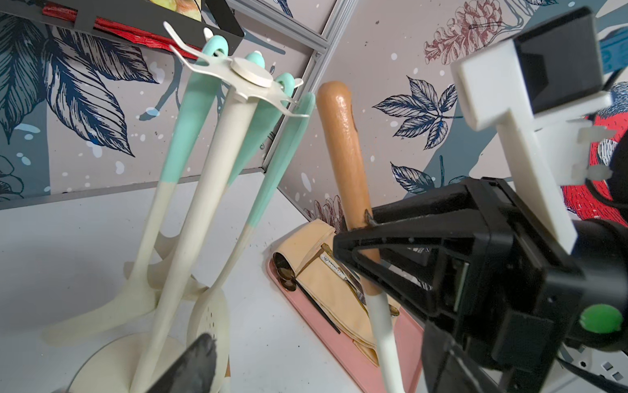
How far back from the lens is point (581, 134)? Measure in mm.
119 mm

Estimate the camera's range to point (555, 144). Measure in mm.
119 mm

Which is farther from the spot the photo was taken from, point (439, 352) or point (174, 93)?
Point (174, 93)

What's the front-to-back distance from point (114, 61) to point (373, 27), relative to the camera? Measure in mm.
237 mm

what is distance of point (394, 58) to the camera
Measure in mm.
701 mm

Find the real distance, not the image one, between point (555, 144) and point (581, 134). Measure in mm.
13 mm

